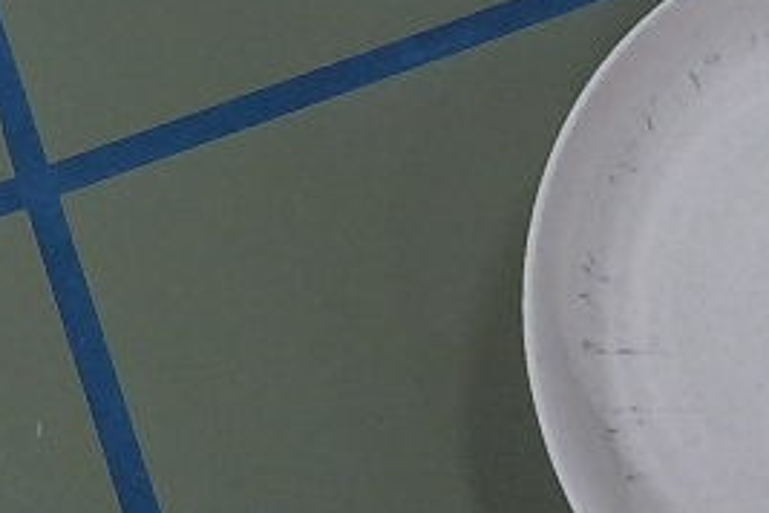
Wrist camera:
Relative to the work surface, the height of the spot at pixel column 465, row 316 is 0 millimeters.
